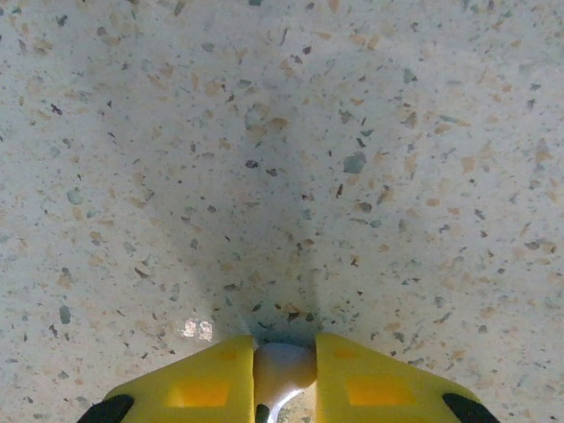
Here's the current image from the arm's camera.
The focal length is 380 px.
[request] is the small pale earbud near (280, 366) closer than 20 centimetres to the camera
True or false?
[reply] True.
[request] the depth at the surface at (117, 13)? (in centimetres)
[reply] The camera is 7.9 centimetres from the surface at (117, 13).
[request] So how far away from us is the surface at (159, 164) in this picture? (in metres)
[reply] Roughly 0.087 metres.
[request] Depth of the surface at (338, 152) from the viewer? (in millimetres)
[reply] 81 millimetres or so.
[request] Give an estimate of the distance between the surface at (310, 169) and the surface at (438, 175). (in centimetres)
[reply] 2.7 centimetres
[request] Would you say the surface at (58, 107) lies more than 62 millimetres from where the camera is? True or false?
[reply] True.
